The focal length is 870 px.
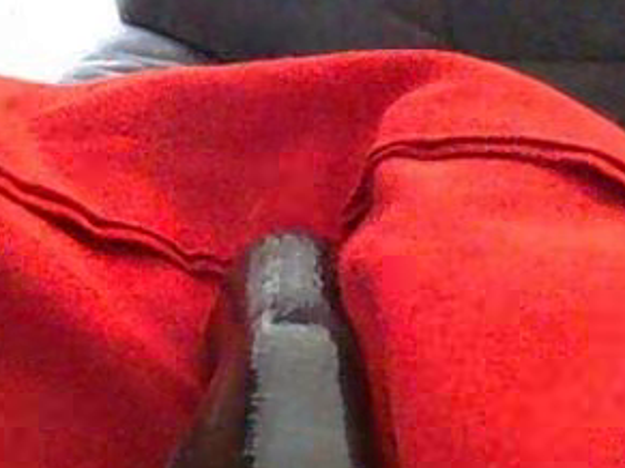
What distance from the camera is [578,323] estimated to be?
0.215 feet

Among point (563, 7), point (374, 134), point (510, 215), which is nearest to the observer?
point (510, 215)

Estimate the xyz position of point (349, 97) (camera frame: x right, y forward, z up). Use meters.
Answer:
(0.005, 0.117, 0.018)

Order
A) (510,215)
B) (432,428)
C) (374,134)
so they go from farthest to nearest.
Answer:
(374,134) > (510,215) > (432,428)

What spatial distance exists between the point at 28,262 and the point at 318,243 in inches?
1.28

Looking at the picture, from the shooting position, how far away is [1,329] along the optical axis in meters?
0.092

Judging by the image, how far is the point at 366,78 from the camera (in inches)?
4.61

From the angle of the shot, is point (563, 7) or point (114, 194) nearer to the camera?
point (114, 194)

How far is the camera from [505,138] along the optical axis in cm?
9.2

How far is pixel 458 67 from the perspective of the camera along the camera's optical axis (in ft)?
0.370

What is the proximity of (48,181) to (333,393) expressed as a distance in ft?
0.186

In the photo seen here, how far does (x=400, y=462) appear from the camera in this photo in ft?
0.200

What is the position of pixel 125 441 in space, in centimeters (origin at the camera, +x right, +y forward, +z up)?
(-2.0, 8.9, -2.2)

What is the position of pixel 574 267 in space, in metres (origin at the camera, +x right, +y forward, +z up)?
(0.021, 0.072, -0.003)

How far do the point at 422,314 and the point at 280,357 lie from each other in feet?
0.039

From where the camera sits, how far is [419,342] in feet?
0.216

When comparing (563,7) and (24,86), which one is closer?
(24,86)

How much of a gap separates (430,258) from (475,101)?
34 mm

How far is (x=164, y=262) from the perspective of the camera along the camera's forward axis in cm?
10.5

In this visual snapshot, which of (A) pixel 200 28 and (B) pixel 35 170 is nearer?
(B) pixel 35 170

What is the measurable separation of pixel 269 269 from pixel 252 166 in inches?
1.51

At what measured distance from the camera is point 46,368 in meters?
0.091

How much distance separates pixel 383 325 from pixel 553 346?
0.013m
